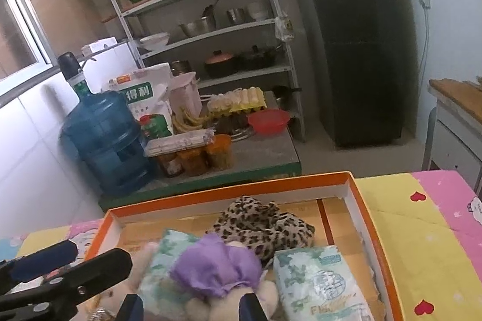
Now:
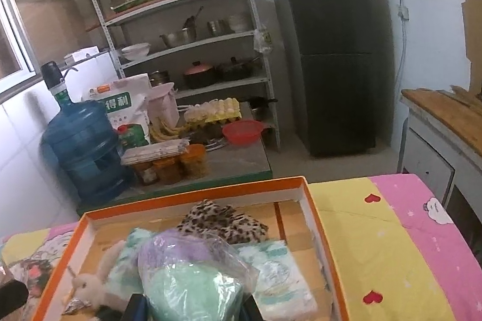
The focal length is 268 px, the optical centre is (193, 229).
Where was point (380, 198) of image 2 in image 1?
[426, 197]
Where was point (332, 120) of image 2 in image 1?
[357, 110]
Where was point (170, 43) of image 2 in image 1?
[190, 32]
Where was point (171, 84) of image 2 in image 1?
[193, 74]
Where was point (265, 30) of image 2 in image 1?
[286, 17]
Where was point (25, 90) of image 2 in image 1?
[41, 83]
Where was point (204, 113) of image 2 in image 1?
[228, 103]
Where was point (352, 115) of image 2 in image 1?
[377, 105]
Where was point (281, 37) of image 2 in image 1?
[303, 25]
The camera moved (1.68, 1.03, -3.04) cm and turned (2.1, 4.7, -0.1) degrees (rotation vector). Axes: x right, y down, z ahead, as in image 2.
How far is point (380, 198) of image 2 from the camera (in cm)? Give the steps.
Match in image 1: (426, 197)
Lens distortion: too large to triangulate
Estimated depth ≈ 27.3 cm
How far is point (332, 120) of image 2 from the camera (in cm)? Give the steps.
Match in image 1: (357, 110)
Lens distortion: too large to triangulate
Estimated depth ≈ 153.7 cm
